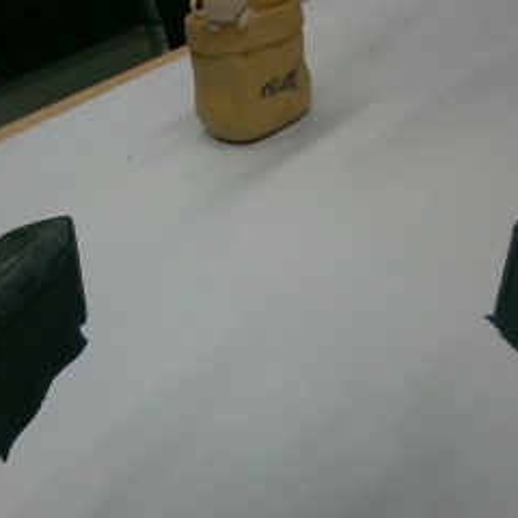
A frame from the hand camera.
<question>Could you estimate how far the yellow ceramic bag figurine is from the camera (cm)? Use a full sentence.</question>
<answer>The depth of the yellow ceramic bag figurine is 29.4 cm.</answer>
